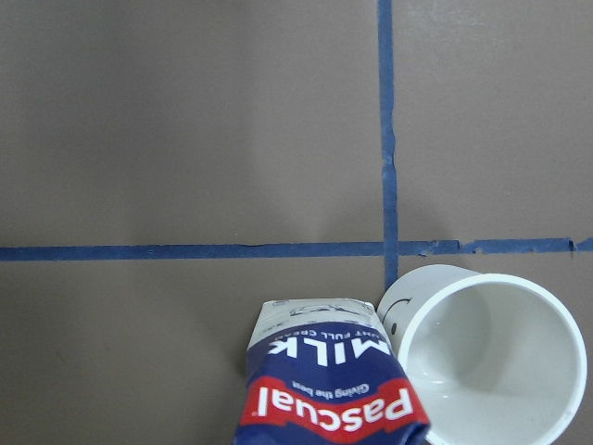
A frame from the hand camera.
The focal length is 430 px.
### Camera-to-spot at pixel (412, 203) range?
Approximately 11.7 inches.

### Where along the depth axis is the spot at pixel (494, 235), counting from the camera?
Looks like 11.7 inches.

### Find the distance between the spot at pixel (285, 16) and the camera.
I'd say 11.6 inches.

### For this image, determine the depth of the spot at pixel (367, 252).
Its depth is about 11.7 inches.

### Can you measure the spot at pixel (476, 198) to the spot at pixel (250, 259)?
Around 6.3 inches, point to point.

